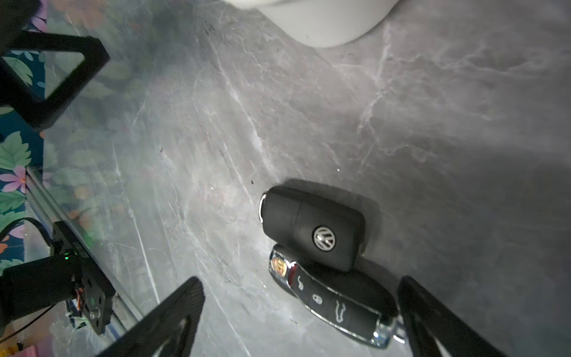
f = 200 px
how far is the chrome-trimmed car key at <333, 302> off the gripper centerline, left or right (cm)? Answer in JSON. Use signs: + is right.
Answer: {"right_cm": 2.0}
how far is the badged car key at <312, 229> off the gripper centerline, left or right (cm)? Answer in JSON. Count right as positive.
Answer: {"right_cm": 1.0}
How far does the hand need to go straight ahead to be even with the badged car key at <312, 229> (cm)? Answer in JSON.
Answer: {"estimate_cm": 2.3}
